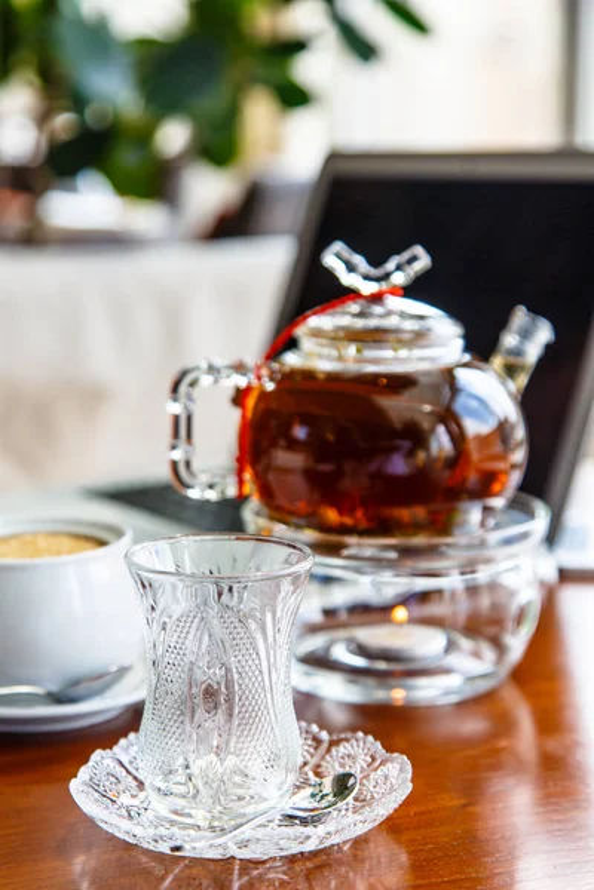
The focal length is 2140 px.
Am I right that the crystal cut glass cup at pixel (219, 674) is wider than 0.13 m? Answer yes or no.
Answer: no
Depth estimate for the glass teapot, please.
Answer: 0.989 m
For a 0.15 m opening, is the teapot lid narrow enough? Answer yes or no.
Answer: yes
Before I do anything, I need to know how wide the glass teapot is.
Answer: 0.168 m
How far away from the viewer does the metal spoon at pixel (296, 807) sit?
Answer: 0.831 m
Which sits further from the lens, the teapot lid or the crystal cut glass cup at pixel (219, 674)?
Answer: the teapot lid
